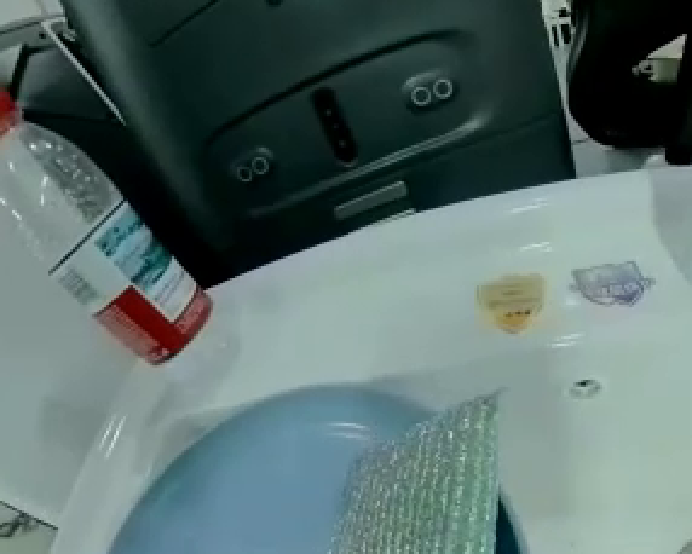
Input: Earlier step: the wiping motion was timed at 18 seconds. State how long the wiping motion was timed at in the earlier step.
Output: 18 seconds
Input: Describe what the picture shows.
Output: A glittery green scrubber is over a round blue plate in a white basin with two shield-shaped stickers, with a red-capped clear bottle on the left and a dark panel behind.
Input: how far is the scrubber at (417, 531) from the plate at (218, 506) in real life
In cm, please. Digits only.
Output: 14.4
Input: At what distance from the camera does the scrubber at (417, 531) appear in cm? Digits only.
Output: 9.4
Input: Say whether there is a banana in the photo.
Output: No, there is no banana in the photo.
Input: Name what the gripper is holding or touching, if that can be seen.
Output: Can't tell, gripper not visible
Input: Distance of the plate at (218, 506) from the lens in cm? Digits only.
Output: 18.5
